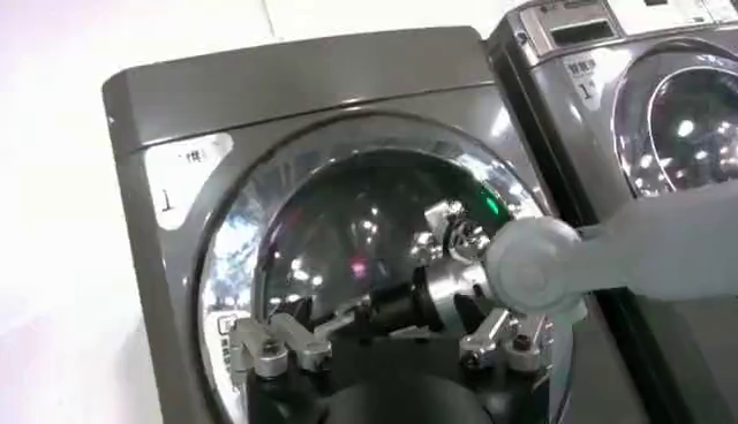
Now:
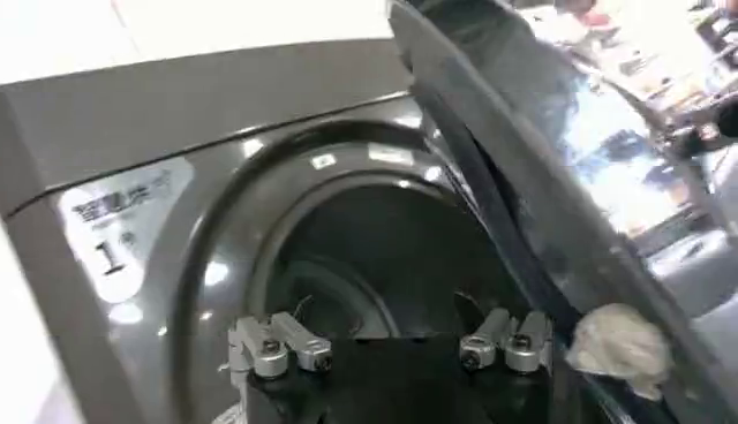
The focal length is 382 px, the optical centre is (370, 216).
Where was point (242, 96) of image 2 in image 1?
[288, 83]
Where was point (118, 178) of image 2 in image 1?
[184, 142]
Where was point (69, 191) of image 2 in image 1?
[154, 148]
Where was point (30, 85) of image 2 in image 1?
[143, 70]
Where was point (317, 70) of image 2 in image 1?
[362, 62]
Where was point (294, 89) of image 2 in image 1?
[335, 79]
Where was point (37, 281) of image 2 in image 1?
[128, 206]
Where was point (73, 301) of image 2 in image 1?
[144, 223]
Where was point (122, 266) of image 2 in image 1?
[174, 207]
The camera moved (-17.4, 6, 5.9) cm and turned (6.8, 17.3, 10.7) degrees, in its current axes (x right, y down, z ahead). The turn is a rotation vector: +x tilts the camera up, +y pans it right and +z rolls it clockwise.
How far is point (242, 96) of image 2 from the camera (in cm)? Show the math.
In image 1: (288, 83)
Lens distortion: small
With the camera's turn undone = (288, 83) rotated by (-6.8, -17.3, -10.7) degrees = (138, 149)
Parallax in x = 138 - 242 = -104 px
Pixels from centre = 138 - 370 = -232 px
Depth = (focal length × move right - pixels from centre × move ahead) / parallax = (382 × (-17.4) - (-232) × 5.9) / (-104) = (-6646.8 - (-1368.8)) / (-104) = -5278 / (-104) = 50.8 cm
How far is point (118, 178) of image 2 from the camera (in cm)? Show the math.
In image 1: (184, 142)
Lens distortion: small
With the camera's turn undone = (184, 142) rotated by (-6.8, -17.3, -10.7) degrees = (5, 232)
Parallax in x = 5 - 118 = -113 px
Pixels from centre = 5 - 370 = -365 px
Depth = (focal length × move right - pixels from centre × move ahead) / parallax = (382 × (-17.4) - (-365) × 5.9) / (-113) = (-6646.8 - (-2153.5)) / (-113) = -4493.3 / (-113) = 39.8 cm
